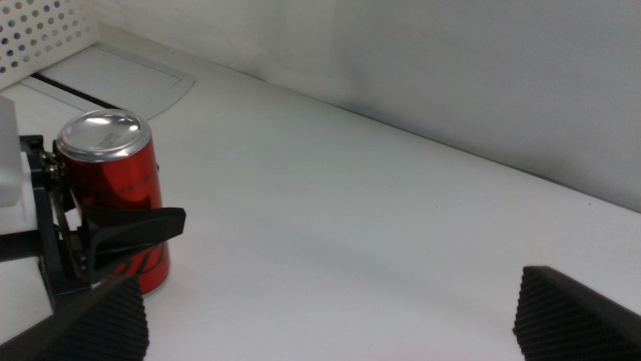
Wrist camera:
tool tip to the red can	22.6 centimeters
